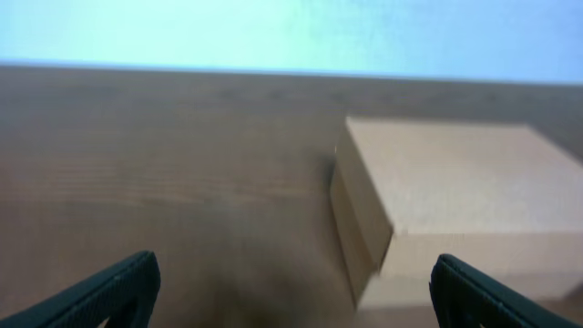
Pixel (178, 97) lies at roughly 19 in from the camera.
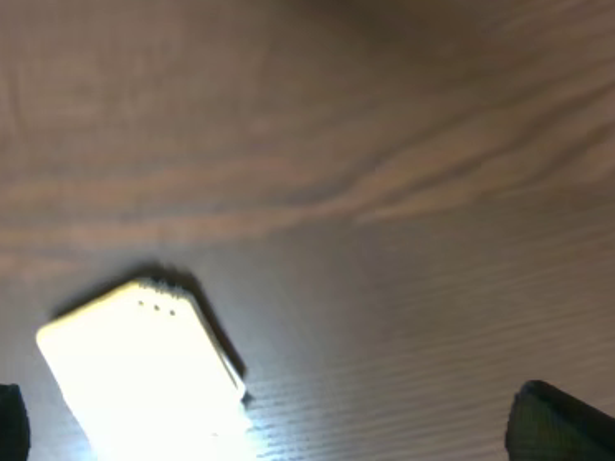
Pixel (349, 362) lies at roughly 12 in from the camera.
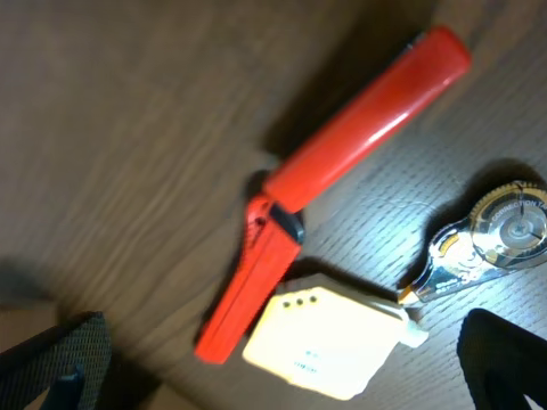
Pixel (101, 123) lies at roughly 8 in from the camera.
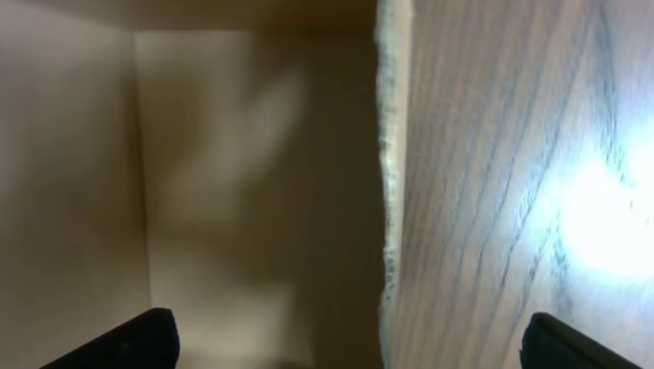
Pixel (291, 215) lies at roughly 7 in from the camera.
